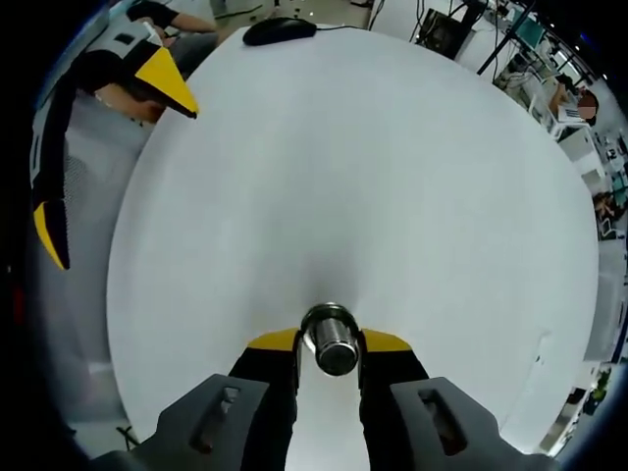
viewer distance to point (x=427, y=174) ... 16.3 centimetres
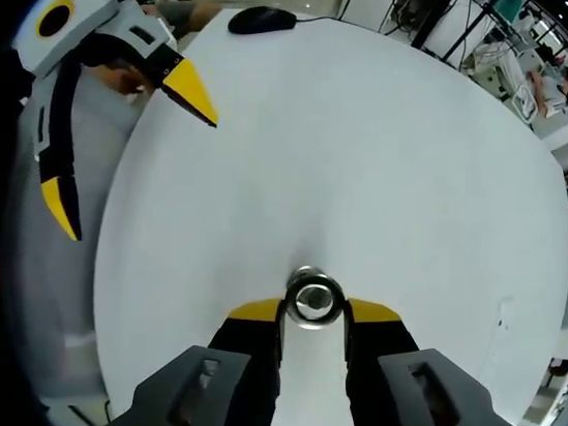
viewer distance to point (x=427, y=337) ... 18.6 centimetres
